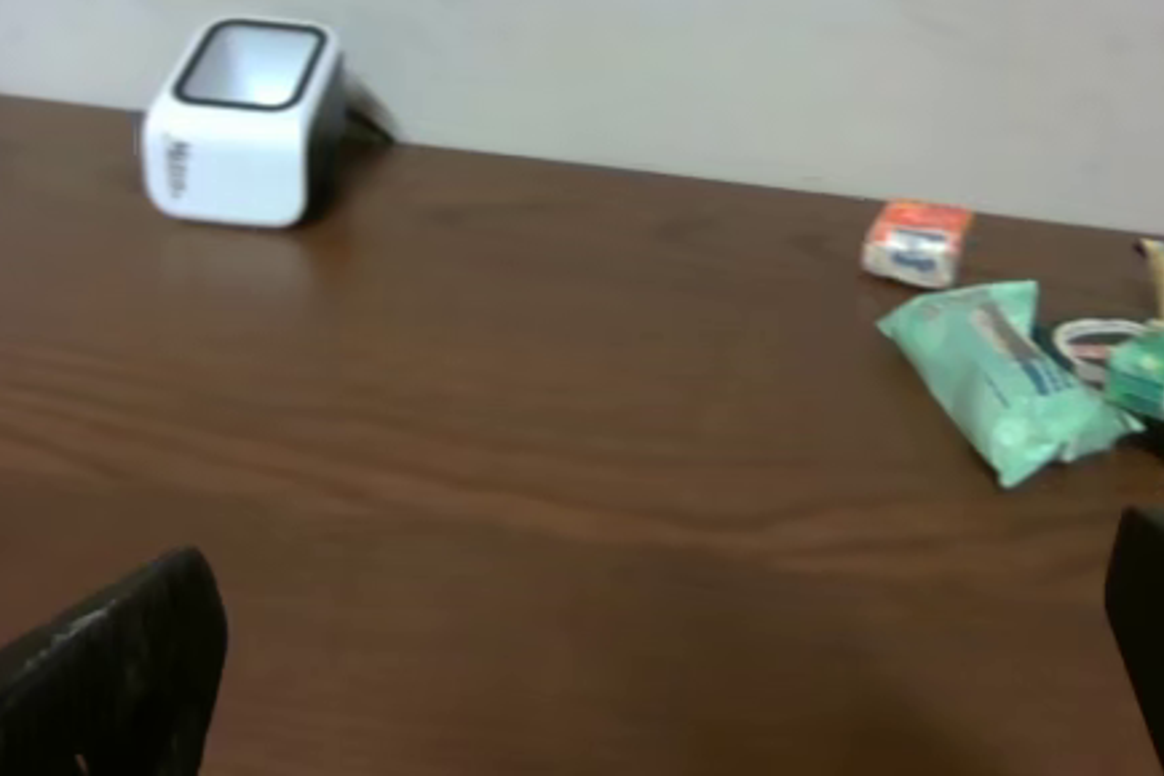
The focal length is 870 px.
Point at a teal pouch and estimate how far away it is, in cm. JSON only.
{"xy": [1034, 416], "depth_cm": 36.4}
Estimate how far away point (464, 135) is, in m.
0.617
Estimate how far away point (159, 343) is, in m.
0.394
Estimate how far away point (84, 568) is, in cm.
28.7
